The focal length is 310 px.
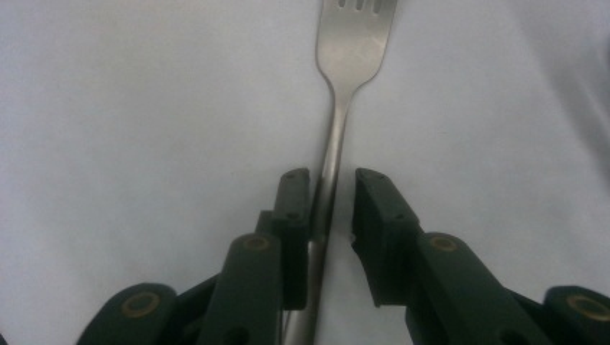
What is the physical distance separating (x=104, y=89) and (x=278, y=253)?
90mm

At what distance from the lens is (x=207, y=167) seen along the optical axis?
11.1 cm

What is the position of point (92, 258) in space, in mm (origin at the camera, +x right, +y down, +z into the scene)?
(-77, 31, 113)

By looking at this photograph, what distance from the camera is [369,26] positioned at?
10.6 centimetres

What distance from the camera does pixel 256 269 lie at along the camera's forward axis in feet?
0.197

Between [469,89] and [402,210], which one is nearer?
[402,210]

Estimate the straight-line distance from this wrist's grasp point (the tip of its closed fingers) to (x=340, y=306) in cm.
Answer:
4.3

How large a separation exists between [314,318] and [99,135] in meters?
0.099

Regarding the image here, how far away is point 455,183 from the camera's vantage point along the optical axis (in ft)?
0.364

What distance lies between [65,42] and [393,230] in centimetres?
12.3

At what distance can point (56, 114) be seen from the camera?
0.109 m

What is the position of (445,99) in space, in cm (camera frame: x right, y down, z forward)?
(4.9, -2.5, 10.9)

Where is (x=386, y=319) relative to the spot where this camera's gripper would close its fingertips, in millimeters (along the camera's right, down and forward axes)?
(21, 47, 2)

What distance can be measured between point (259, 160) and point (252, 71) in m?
0.031

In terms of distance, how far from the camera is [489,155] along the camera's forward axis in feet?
0.361

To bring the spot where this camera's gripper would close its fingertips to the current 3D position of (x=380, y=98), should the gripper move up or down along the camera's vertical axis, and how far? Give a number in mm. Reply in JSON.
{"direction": "up", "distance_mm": 32}

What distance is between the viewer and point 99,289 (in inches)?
4.48

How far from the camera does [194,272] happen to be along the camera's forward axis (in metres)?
0.113

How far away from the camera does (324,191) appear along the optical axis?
0.101 meters

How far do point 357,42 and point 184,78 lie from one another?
0.199 ft

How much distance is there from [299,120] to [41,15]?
0.095m

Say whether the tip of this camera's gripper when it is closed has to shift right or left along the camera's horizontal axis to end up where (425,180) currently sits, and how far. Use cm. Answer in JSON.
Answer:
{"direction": "right", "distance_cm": 3.4}

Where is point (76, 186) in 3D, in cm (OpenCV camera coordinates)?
(-8.1, 0.5, 11.1)

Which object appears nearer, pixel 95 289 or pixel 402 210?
pixel 402 210

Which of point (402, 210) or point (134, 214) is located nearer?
point (402, 210)
